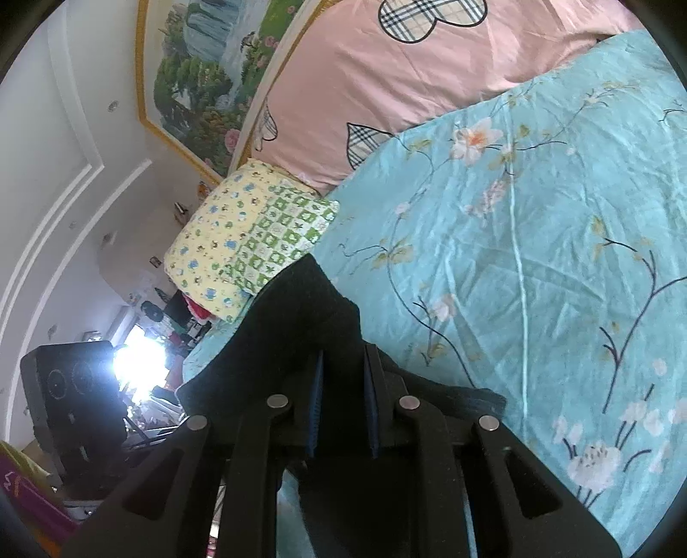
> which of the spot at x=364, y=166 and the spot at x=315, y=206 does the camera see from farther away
spot at x=315, y=206
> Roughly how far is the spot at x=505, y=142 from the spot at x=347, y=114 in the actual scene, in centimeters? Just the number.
39.6
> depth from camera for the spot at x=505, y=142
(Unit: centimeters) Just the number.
26.5
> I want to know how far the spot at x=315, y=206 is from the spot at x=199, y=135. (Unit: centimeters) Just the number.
114.1
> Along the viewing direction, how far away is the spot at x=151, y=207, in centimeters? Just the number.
244.3
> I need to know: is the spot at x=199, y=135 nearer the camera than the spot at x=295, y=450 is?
no
